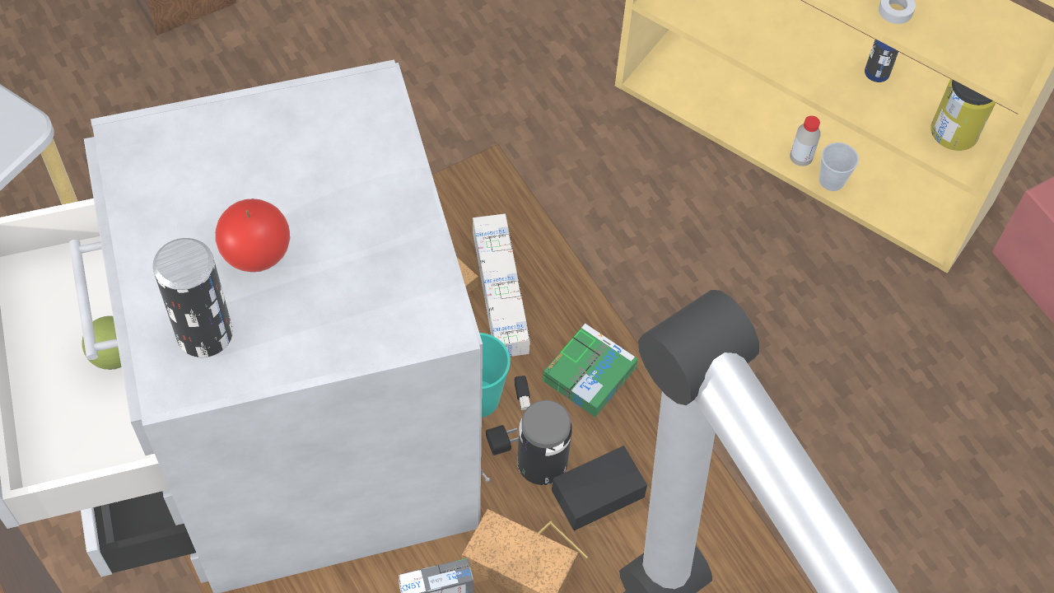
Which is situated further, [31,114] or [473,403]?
[31,114]

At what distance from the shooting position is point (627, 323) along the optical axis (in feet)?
9.566

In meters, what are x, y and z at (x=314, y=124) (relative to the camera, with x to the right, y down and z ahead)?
(-0.220, -0.177, 1.592)

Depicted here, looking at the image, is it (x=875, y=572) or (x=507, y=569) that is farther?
(x=507, y=569)

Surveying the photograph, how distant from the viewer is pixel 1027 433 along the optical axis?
2.825m

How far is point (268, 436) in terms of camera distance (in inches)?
59.03

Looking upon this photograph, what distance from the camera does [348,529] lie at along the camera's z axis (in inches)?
69.00

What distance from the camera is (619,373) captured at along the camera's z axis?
1.941 m

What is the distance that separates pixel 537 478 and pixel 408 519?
18.0 centimetres

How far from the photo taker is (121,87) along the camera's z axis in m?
3.159

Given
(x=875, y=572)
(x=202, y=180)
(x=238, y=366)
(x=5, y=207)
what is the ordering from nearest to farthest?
(x=875, y=572) → (x=238, y=366) → (x=202, y=180) → (x=5, y=207)

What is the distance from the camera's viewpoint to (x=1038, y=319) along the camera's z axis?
2948 mm

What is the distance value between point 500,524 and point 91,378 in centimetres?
50.3

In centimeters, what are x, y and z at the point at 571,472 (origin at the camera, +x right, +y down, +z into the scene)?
(5.4, 21.2, 185.9)

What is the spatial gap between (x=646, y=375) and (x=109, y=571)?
0.701m

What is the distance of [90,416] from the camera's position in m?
1.610

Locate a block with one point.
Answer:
[599,487]

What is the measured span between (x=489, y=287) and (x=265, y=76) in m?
1.371
